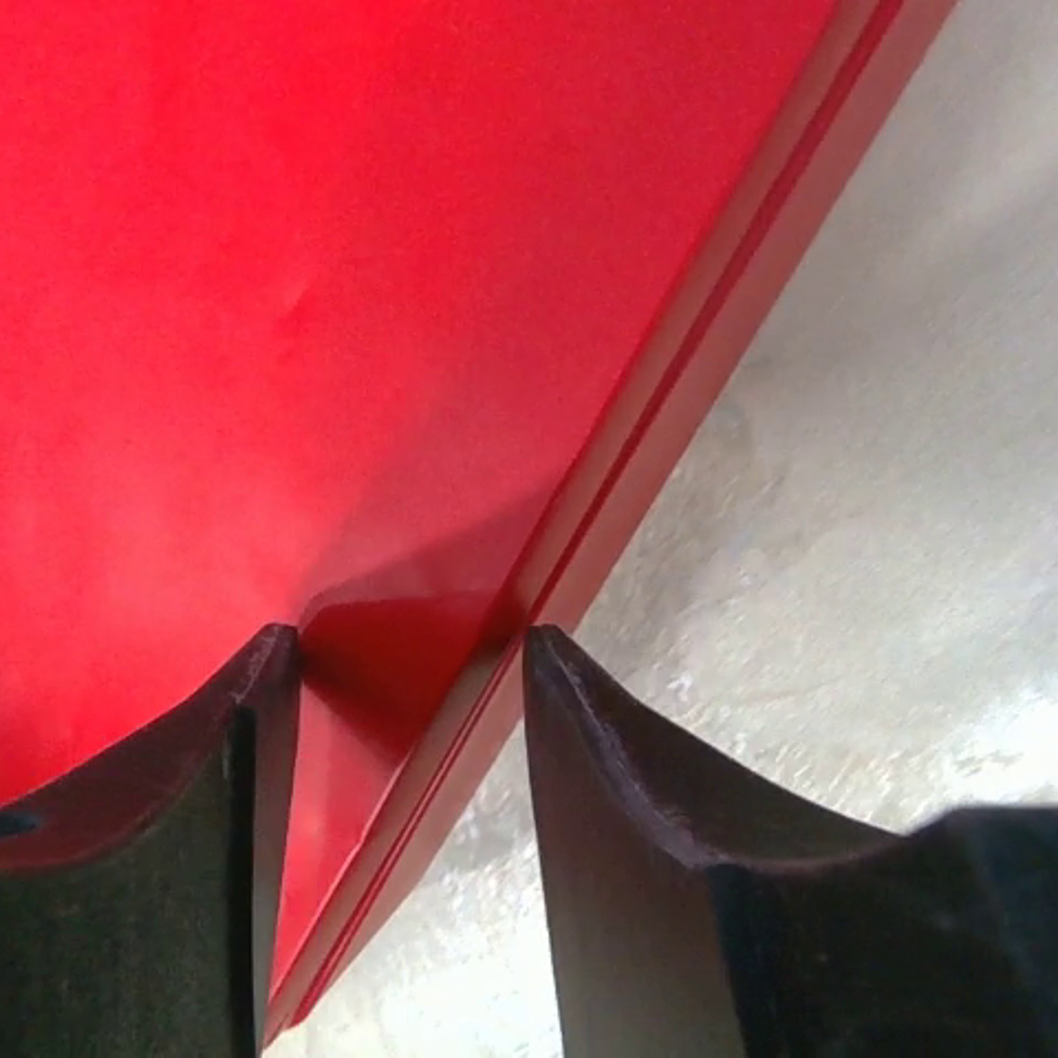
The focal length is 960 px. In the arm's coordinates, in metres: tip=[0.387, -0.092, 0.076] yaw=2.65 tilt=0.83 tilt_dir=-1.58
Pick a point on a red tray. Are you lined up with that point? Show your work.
Red tray: pixel (228, 309)
Going straight down, the gripper lands at: (413, 642)
Error right in the image ≈ -0.026 m
Error up in the image ≈ 0.051 m
Image right, in the arm's axes = (cos(yaw), sin(yaw)) = (cos(2.65), sin(2.65)) = (-0.882, 0.472)
Image up, in the arm's axes = (-sin(yaw), cos(yaw)) = (-0.472, -0.882)
Move = error right × image right + error up × image up = -0.026 × (-0.882, 0.472) + 0.051 × (-0.472, -0.882) = (-0.001, -0.057) m
New position = tip + move = (0.387, -0.092) + (-0.001, -0.057) = (0.386, -0.149) m
Distance to move = √((-0.001)² + (-0.057)²) = 0.057 m
Lined up (within 0.02 m)? 0.057 ≥ 0.02, so no
